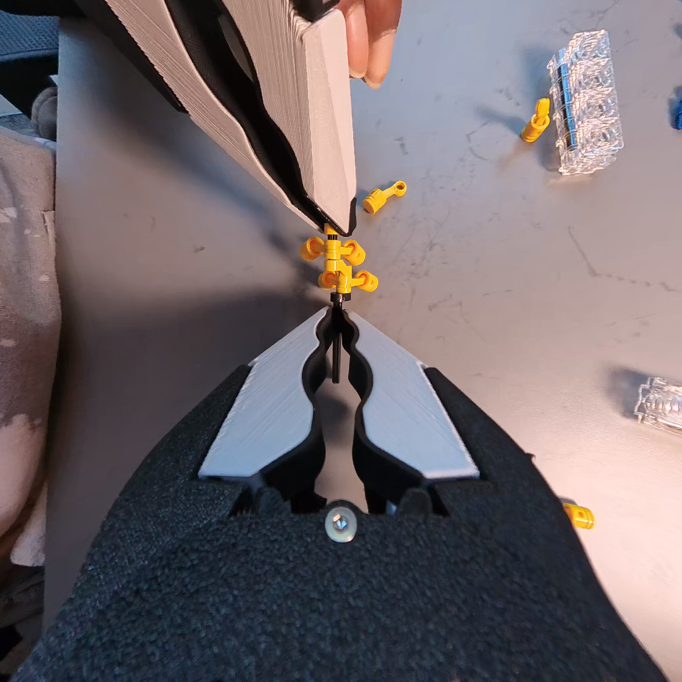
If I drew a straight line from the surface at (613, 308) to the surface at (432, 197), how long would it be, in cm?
11.4
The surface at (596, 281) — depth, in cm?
15.4
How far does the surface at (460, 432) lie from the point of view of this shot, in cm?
7.4
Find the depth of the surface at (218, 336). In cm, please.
16.3
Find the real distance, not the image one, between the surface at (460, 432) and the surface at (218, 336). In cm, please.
13.7
